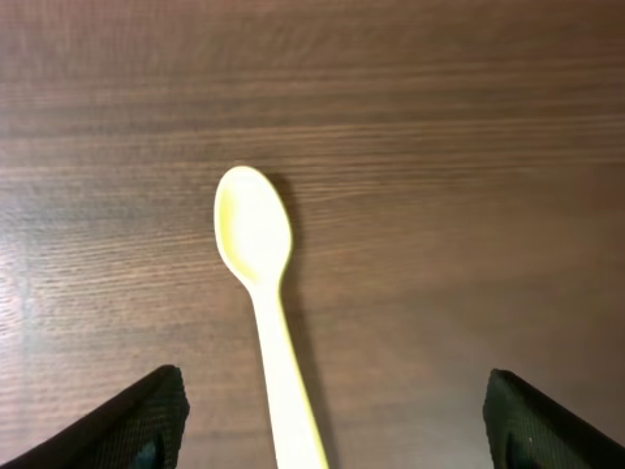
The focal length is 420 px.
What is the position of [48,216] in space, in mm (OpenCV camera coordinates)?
(-121, -8, 200)

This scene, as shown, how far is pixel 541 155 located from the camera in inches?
8.18

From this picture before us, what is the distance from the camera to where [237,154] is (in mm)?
204

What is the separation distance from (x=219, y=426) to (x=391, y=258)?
11.1 cm

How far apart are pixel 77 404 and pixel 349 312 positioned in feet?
0.425

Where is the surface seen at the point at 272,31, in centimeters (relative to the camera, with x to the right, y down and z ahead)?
(-1.9, -10.0, 20.9)

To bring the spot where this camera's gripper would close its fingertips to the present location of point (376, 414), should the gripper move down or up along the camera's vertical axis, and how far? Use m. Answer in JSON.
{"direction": "down", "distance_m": 0.050}

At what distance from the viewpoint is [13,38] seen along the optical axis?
20.6cm

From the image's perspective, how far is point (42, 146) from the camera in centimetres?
20.3

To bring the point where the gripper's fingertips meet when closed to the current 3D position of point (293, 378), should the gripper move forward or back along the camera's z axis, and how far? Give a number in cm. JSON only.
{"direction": "forward", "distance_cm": 9.3}

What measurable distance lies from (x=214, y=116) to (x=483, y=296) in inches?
6.18

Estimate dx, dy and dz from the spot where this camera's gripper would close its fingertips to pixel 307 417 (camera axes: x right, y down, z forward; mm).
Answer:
(-7, 47, 95)

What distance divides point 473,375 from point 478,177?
0.317 feet

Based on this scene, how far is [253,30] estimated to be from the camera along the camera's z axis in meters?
0.209

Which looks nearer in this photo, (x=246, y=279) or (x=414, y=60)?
(x=246, y=279)

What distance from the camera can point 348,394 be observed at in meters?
0.197

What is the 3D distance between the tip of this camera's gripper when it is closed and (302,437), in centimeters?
10.9

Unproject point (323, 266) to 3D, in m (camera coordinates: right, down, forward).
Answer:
(0.006, 0.015, 0.201)

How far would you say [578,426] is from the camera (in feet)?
0.211

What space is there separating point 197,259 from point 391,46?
0.466ft

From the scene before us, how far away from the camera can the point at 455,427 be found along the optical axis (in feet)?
0.646

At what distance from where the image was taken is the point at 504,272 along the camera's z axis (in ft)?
0.666

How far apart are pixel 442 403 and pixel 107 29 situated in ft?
0.791

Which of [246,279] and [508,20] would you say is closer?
[246,279]
